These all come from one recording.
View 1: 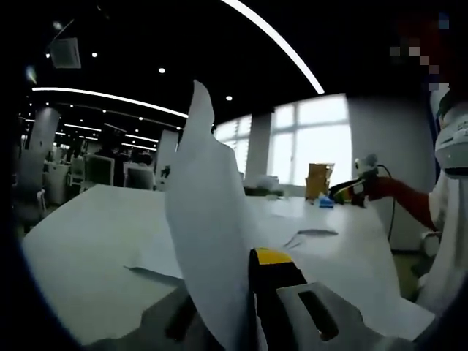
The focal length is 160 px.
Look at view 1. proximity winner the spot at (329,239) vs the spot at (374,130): the spot at (329,239)
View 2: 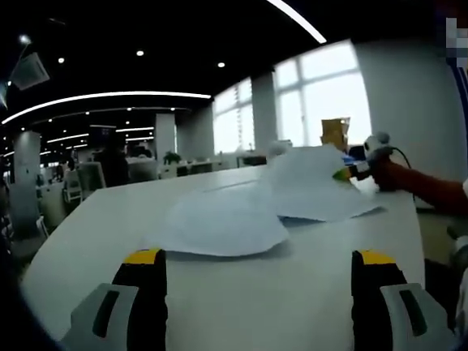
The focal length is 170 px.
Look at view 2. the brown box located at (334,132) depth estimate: 150 cm
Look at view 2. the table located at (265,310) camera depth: 10 cm
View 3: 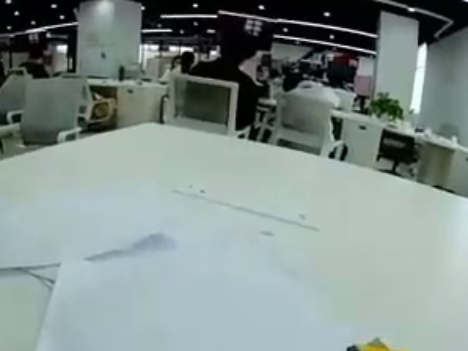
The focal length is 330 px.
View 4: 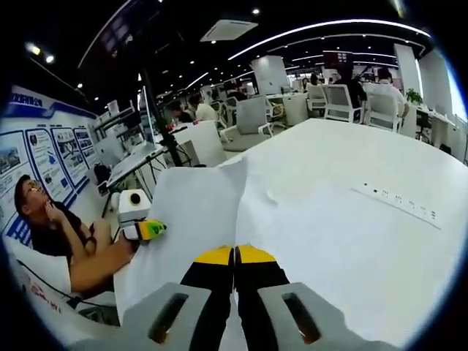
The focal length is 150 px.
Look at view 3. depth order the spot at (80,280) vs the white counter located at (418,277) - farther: the white counter located at (418,277)
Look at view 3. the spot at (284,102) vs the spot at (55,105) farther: the spot at (284,102)
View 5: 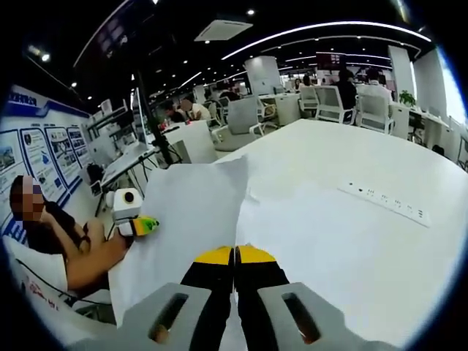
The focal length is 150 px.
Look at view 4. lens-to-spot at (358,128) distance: 57 cm
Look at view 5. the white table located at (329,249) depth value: 20 cm
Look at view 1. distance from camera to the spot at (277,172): 313 cm
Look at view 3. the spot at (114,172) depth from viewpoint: 69 cm
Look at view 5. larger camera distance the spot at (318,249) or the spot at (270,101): the spot at (270,101)
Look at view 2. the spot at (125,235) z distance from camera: 23 cm
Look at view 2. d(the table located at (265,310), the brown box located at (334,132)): 181 cm
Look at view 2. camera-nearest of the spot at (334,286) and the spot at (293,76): the spot at (334,286)
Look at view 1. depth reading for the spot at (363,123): 195 cm
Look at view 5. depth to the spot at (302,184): 37 cm
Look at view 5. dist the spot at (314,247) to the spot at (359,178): 26 cm
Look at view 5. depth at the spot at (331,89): 146 cm
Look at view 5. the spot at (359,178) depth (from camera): 32 cm
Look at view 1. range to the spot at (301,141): 281 cm
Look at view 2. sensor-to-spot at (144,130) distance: 625 cm
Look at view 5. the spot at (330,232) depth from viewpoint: 23 cm
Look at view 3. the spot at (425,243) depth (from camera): 57 cm
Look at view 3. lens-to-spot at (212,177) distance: 74 cm
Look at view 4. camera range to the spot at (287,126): 349 cm
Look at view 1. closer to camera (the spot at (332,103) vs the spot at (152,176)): the spot at (152,176)
